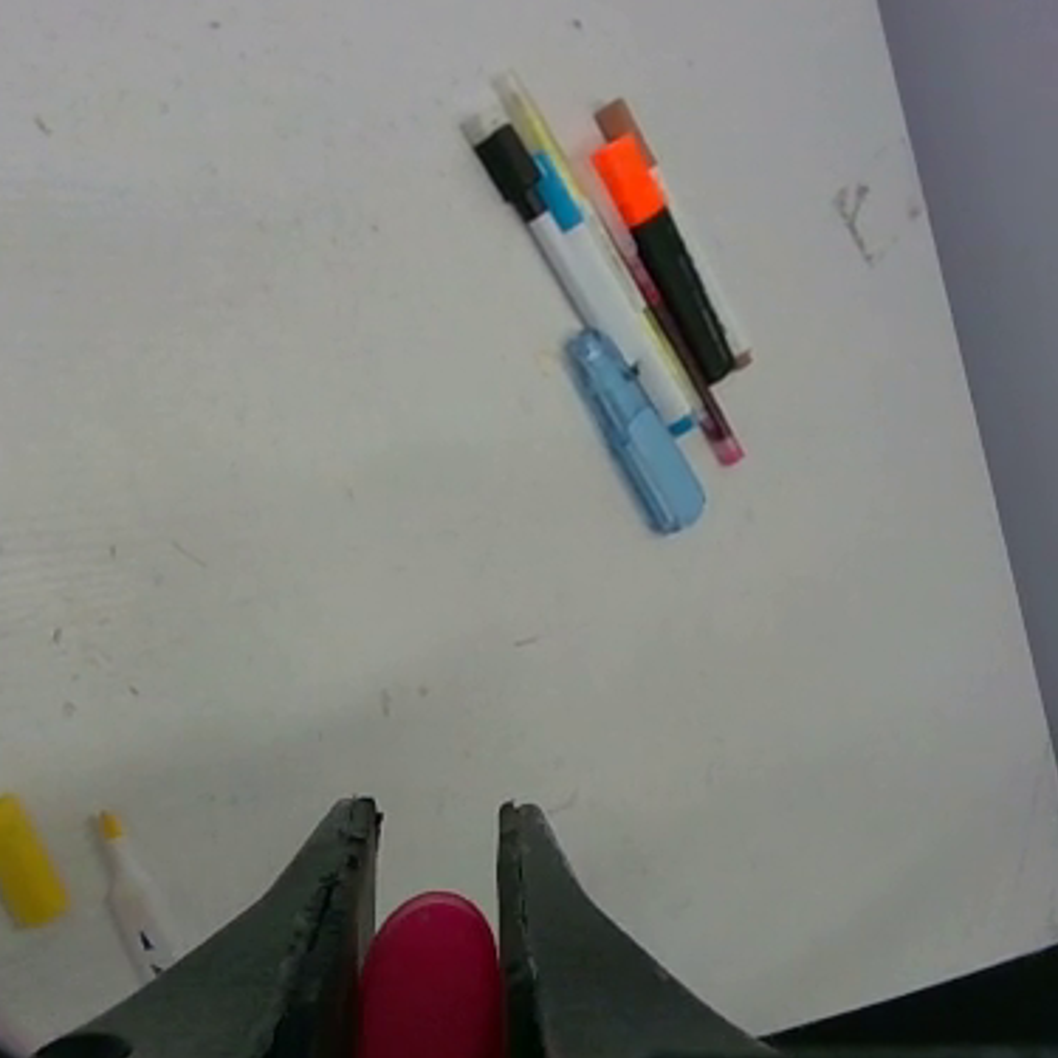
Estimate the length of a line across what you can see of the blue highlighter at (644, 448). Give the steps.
Physical size: about 8.4 cm
Endpoints: (582, 331), (686, 525)
Apparent size = sqrt((686 - 582)^2 + (525 - 331)^2) = 220 px
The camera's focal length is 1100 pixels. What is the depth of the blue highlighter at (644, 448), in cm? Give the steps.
Depth = focal length * physical size / apparent size = 1100 * 8.4 / 220 = 42.0 cm
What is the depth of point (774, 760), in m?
0.467
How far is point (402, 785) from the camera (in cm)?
33.8
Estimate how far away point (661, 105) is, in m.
0.479
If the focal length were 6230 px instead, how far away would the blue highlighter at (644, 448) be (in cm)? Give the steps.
Depth = focal length * physical size / apparent size = 6230 * 8.4 / 220 = 237.9 cm
